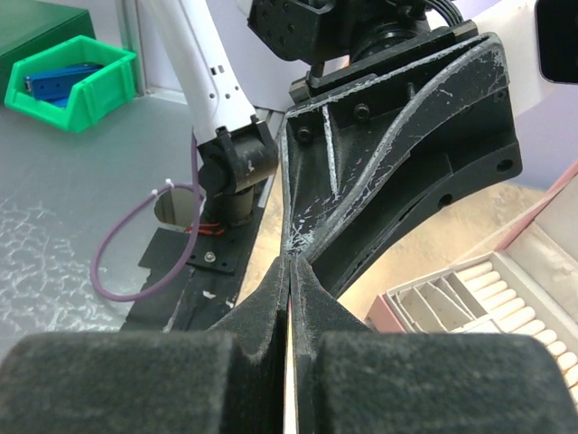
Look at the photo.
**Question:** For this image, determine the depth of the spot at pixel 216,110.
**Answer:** Depth: 42.6 centimetres.

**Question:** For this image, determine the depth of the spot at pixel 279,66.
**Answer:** Depth: 70.4 centimetres.

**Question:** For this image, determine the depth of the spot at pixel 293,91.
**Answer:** Depth: 19.4 centimetres.

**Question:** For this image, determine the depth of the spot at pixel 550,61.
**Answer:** Depth: 17.6 centimetres.

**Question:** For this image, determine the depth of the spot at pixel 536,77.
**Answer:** Depth: 18.4 centimetres.

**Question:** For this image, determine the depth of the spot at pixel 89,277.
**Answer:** Depth: 45.7 centimetres.

